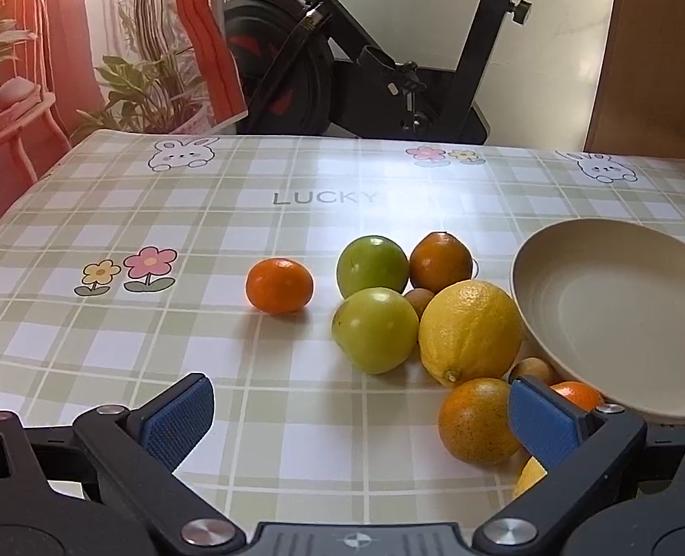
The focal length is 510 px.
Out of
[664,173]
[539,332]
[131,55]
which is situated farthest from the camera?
[131,55]

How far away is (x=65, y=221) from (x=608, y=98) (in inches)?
27.86

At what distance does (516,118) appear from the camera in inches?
50.95

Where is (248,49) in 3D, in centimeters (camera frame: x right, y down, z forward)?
(-24.9, -59.3, 123.1)

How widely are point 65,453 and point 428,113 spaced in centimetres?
115.5

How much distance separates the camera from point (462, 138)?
1150mm

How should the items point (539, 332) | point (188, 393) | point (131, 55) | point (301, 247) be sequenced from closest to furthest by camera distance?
point (188, 393) → point (539, 332) → point (301, 247) → point (131, 55)

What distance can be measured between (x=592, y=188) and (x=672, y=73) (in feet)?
0.999

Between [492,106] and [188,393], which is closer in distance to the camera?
[188,393]

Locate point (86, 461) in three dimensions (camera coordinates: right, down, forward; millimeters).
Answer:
(-49, 36, 85)

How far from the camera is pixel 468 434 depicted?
0.221m

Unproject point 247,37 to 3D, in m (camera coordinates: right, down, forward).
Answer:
(-0.249, -0.620, 1.211)

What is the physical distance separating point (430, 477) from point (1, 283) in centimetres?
34.1

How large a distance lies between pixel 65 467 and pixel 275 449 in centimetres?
17.1

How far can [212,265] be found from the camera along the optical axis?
0.364m

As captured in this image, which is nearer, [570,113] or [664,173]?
[664,173]

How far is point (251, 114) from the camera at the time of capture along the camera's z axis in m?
1.334

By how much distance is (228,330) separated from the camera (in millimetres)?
314

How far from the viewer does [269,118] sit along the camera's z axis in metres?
1.324

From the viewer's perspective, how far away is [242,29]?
1.203 metres

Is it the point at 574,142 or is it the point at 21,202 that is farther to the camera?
the point at 574,142

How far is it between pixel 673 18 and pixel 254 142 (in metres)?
0.581

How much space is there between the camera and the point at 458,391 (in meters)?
0.235
